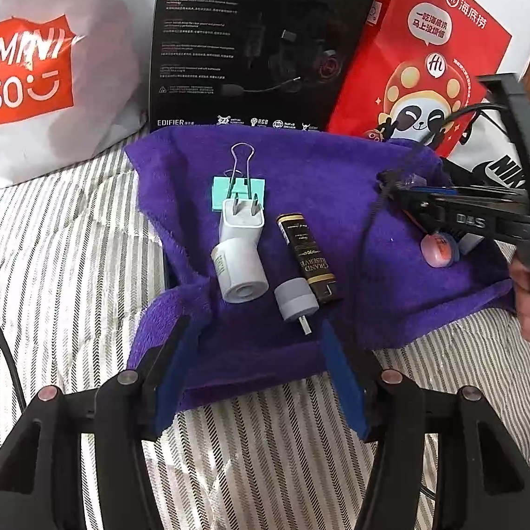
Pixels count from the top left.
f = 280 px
If a pan meant to centre the red panda bag seen at (422, 67) went the right way but far too far, which edge of the view would the red panda bag seen at (422, 67) drift toward, right or left? left
Would you need to add to the red panda bag seen at (422, 67)'s x-coordinate to reach the centre's x? no
